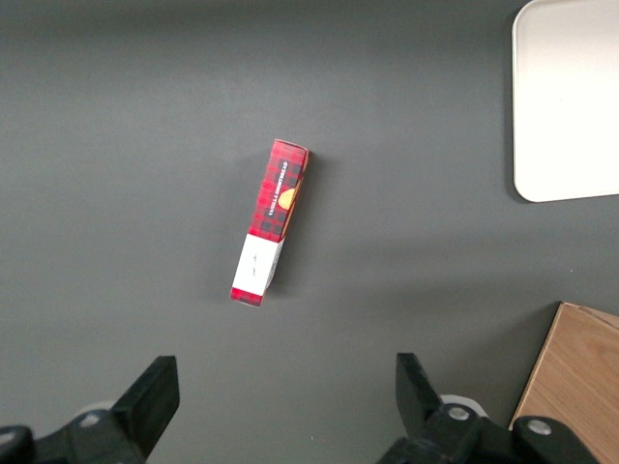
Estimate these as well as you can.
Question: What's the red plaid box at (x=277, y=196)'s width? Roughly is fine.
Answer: 0.04 m

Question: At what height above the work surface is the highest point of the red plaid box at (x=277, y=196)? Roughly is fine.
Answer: 0.09 m

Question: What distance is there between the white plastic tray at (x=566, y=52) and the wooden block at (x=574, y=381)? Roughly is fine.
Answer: 0.44 m

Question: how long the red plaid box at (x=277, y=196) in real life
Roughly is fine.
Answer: 0.22 m

